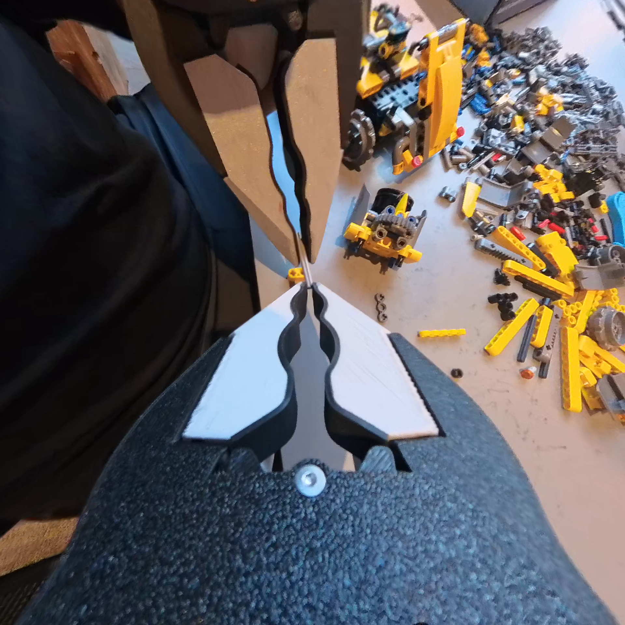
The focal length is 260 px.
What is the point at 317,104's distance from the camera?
12.1 cm

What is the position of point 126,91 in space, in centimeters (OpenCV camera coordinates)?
(-65.7, -78.0, 92.6)

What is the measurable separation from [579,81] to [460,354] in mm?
394

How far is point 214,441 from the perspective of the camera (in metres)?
0.06

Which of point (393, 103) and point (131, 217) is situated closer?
point (131, 217)

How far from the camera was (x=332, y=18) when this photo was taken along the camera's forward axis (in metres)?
0.11

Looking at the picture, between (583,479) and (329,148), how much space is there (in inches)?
11.81

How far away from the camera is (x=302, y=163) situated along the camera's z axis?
0.429 ft

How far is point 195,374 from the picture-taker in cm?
8.0

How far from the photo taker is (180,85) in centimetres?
10.4

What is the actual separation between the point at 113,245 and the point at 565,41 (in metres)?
0.61

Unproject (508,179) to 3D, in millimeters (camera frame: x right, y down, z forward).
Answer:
(197, -133, 263)

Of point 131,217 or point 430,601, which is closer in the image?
point 430,601

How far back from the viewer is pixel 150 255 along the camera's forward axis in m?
0.18

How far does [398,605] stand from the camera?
38 millimetres

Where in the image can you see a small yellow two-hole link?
(295, 273)

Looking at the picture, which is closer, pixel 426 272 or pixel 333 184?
pixel 333 184

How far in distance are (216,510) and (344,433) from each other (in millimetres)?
36
